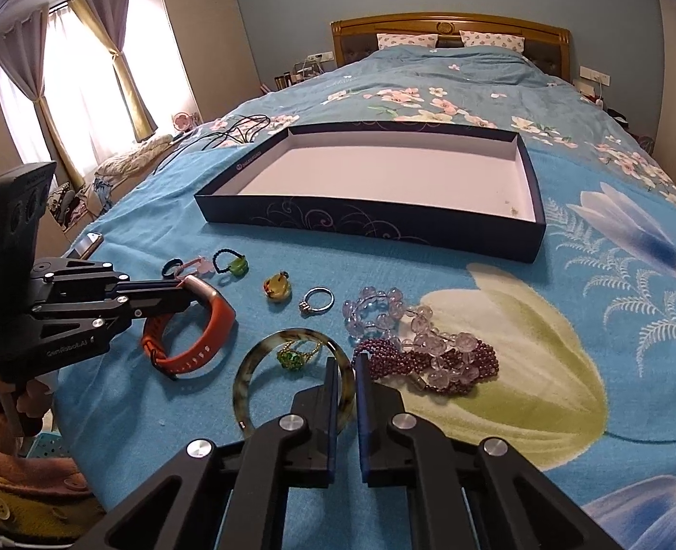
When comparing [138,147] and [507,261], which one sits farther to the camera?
[138,147]

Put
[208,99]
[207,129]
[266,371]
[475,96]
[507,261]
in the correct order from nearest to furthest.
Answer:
[266,371] < [507,261] < [475,96] < [207,129] < [208,99]

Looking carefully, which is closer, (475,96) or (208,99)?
(475,96)

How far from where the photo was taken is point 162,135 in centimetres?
191.4

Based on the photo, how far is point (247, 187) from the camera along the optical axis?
318mm

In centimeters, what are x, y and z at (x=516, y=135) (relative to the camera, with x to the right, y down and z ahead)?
(19.5, -15.8, 25.8)

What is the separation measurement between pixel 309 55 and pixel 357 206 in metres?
2.707

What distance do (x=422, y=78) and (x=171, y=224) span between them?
41.17 inches

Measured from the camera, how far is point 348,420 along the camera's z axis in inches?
4.73

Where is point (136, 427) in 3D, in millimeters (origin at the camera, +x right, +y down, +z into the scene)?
(-124, 90, 132)

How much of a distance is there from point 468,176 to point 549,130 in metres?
0.646

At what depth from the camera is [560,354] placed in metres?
0.118

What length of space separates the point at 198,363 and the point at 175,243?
168 mm

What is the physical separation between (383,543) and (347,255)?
0.560 ft

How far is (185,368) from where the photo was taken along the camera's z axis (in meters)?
0.147

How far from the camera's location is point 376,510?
0.091 meters

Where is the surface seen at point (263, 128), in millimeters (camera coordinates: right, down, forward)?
(-253, -498, 895)

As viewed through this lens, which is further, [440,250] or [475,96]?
[475,96]

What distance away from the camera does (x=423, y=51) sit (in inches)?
57.02

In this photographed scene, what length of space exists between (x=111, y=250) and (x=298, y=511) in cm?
37.1

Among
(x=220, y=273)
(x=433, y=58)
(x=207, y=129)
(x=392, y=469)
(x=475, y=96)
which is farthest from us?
(x=433, y=58)

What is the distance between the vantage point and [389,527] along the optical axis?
0.084 meters

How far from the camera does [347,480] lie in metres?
0.102
